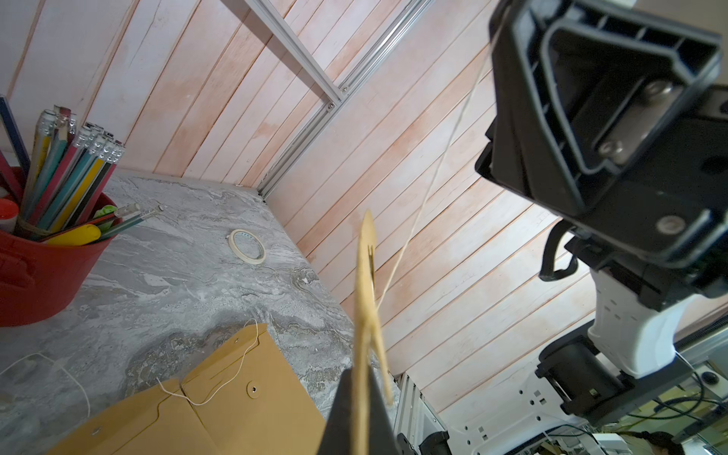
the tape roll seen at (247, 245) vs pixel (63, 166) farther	the tape roll seen at (247, 245)
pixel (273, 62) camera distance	561 mm
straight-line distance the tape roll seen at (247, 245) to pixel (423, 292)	505 mm
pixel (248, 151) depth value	701 mm
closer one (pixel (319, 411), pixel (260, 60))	pixel (319, 411)
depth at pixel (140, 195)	459 mm
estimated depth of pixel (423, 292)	766 mm
